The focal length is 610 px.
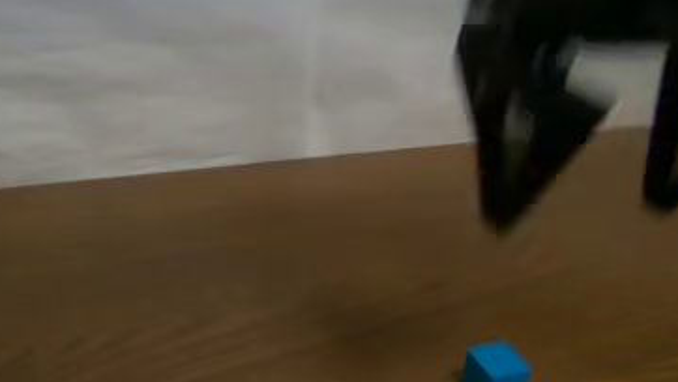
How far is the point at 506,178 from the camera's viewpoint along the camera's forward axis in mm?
275

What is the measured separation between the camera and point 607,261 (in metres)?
0.535

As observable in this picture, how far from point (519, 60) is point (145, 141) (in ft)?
1.477

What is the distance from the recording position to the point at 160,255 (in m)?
0.481

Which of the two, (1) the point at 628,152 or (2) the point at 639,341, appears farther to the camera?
(1) the point at 628,152

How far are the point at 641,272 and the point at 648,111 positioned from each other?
0.405 meters

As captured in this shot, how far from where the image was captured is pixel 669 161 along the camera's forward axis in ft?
1.053

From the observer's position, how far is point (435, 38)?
2.275 feet

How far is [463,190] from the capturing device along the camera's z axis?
0.646 metres

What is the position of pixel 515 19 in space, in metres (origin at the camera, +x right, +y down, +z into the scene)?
(0.064, -0.063, 0.244)

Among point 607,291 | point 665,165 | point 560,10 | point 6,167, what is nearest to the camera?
point 560,10

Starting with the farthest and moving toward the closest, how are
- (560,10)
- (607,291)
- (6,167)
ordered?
(6,167)
(607,291)
(560,10)

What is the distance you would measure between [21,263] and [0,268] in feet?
0.053

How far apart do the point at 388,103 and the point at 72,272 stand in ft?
1.316

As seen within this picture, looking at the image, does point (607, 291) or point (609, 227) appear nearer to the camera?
point (607, 291)

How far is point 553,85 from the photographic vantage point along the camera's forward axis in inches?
9.61

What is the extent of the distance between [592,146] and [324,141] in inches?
13.12

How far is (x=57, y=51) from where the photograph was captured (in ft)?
1.789

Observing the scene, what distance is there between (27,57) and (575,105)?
1.600ft

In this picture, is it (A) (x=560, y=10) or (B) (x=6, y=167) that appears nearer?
(A) (x=560, y=10)

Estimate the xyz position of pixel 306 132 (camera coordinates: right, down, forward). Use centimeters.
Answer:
(-3.8, -6.4, 68.1)

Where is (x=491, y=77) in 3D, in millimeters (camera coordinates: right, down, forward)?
(63, -47, 276)

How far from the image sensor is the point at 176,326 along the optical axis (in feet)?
1.309
